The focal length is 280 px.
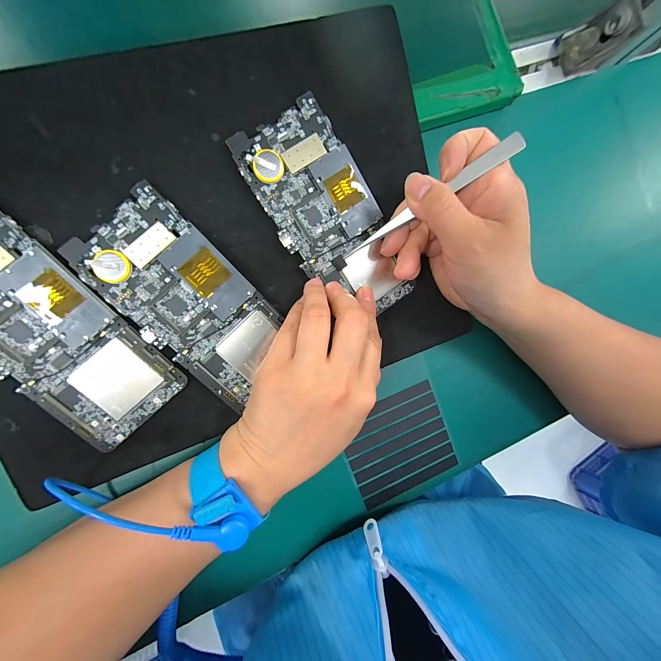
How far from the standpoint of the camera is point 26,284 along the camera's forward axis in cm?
16.6

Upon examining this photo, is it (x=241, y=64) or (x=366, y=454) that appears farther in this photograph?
(x=366, y=454)

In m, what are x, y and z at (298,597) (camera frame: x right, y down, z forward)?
(-0.023, 0.190, 0.200)

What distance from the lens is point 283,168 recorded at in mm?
193

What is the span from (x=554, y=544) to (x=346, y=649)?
0.474 ft

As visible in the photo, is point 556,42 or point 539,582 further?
point 556,42

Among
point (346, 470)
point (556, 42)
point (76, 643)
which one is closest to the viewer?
point (76, 643)

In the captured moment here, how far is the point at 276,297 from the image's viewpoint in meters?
0.21

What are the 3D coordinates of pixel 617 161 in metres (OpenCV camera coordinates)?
(0.314, -0.185, 0.307)

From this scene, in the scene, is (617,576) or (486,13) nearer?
(617,576)

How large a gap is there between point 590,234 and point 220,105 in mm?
430

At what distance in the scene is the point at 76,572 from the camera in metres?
0.15

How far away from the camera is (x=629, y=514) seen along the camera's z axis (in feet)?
0.75

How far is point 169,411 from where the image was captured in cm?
20.0

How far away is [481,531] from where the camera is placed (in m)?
0.20

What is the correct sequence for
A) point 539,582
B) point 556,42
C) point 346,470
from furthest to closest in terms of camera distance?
1. point 556,42
2. point 346,470
3. point 539,582

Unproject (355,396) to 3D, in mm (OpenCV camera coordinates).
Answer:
(15, 39, 167)

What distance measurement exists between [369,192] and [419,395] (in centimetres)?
17.2

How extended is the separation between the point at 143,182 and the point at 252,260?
3.11 inches

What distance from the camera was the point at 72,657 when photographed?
0.446 feet

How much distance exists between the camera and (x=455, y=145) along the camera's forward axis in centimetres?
16.8

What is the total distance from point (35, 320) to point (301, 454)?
7.21 inches

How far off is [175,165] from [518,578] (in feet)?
1.12
